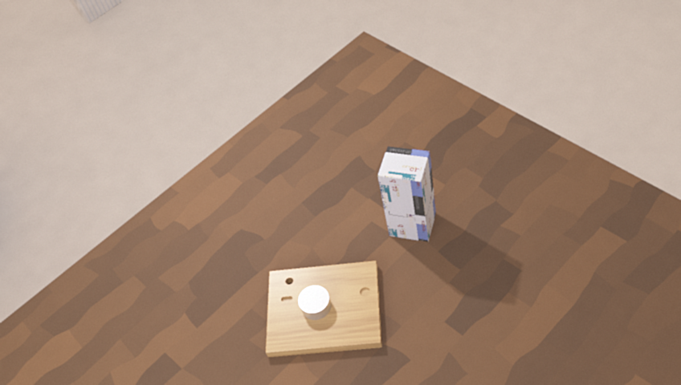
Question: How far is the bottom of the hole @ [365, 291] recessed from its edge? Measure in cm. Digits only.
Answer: 0.3

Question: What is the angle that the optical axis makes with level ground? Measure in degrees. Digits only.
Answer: 52

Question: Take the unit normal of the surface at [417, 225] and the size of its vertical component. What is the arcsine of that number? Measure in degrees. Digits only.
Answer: 0

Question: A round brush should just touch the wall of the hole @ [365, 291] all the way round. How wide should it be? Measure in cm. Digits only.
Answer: 1.5

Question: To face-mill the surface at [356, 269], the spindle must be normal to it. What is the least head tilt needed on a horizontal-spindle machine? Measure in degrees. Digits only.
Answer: 90

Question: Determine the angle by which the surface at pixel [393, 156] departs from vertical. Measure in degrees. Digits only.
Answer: 90

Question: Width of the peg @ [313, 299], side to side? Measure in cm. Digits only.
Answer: 4.3

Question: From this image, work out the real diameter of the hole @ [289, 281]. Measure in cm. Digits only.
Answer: 1.2

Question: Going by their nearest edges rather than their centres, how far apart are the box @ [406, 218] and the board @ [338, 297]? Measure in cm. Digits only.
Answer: 5.5

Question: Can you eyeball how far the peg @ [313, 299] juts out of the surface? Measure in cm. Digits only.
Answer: 2.1

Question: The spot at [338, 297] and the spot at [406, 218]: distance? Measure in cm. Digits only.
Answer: 14.9

